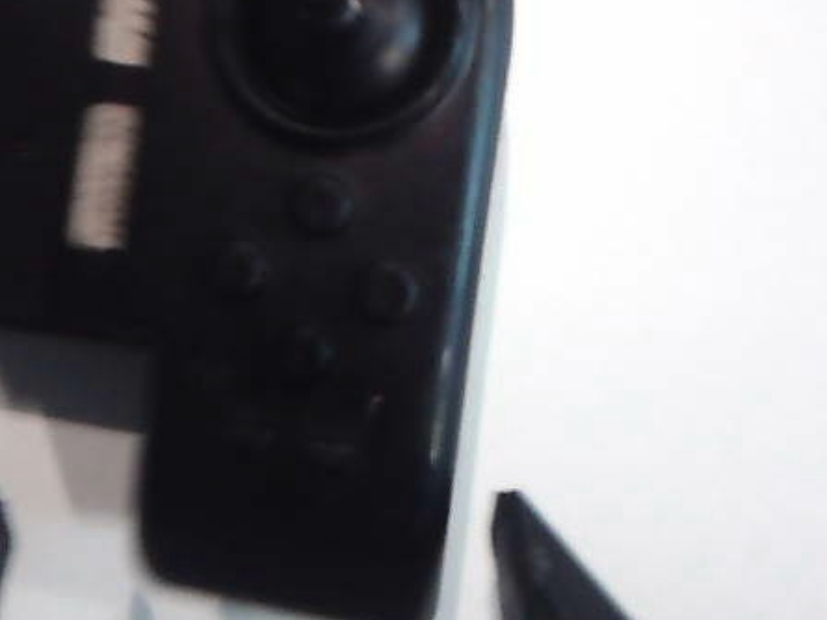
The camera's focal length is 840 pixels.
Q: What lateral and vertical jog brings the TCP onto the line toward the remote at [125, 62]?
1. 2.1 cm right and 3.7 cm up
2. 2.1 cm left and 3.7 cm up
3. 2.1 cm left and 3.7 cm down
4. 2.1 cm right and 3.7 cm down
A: 2
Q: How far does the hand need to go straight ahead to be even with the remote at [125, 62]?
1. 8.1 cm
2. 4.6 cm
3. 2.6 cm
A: 2
